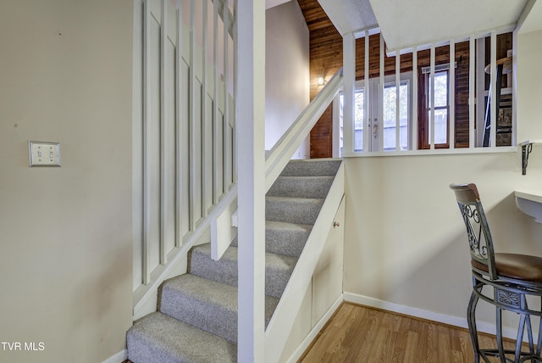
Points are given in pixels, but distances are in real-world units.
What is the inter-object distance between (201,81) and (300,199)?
4.07 ft

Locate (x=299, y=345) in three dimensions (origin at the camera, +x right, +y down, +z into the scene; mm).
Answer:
(171, 988, 1657)

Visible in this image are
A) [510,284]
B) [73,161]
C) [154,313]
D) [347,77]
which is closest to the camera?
[510,284]

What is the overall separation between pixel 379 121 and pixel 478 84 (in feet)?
8.22

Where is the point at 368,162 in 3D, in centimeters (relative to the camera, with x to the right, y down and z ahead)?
(79, -15, 222)

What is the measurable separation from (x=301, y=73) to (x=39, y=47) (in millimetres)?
4339

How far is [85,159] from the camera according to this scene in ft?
4.75

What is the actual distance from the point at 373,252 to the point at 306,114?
4.00ft

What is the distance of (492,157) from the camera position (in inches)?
71.7

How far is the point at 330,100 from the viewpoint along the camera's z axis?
7.78ft

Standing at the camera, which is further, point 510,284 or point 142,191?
point 142,191

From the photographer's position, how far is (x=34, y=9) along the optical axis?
1264 mm

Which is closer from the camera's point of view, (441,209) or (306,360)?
(306,360)

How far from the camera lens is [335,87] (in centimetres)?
244

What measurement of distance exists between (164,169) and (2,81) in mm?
905

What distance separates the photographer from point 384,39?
2.14m

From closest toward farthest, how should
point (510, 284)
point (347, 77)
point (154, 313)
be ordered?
1. point (510, 284)
2. point (154, 313)
3. point (347, 77)

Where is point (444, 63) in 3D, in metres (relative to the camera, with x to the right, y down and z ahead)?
(2.66, -1.81, 4.21)

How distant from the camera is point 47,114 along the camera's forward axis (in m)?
1.31

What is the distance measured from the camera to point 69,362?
55.0 inches

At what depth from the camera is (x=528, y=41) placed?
1.73 m

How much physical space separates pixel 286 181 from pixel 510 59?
183 centimetres

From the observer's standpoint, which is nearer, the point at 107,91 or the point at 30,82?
the point at 30,82
